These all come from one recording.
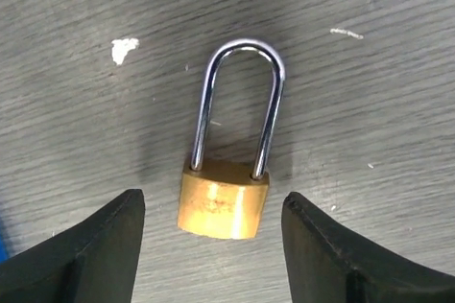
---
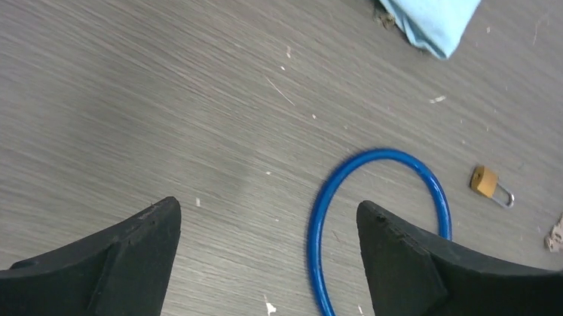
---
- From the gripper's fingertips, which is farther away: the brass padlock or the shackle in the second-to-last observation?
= shackle
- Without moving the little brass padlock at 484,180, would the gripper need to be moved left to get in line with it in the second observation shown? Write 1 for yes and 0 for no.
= 0
